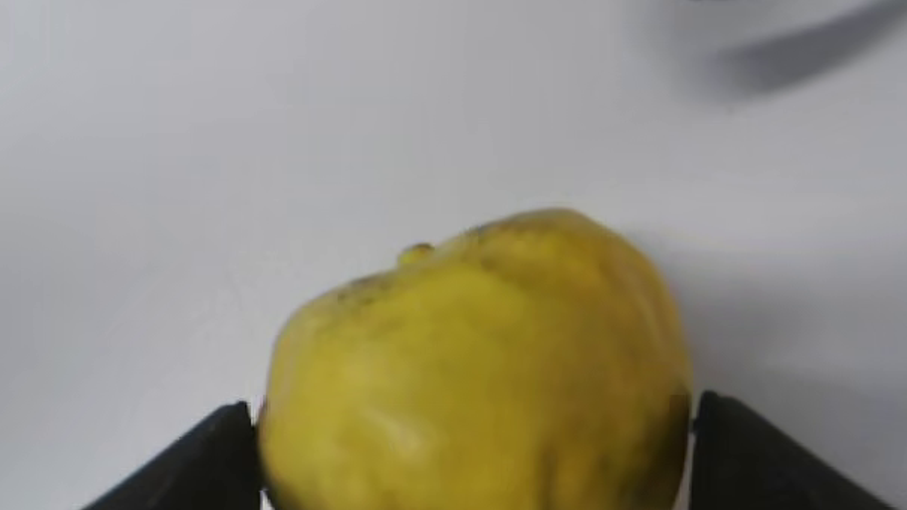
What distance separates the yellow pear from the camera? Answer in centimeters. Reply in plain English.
The yellow pear appears at a camera distance of 9.0 cm.
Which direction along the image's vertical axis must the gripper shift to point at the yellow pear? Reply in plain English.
As shown by the wrist cam, the gripper reaches the yellow pear in aim by moving up.
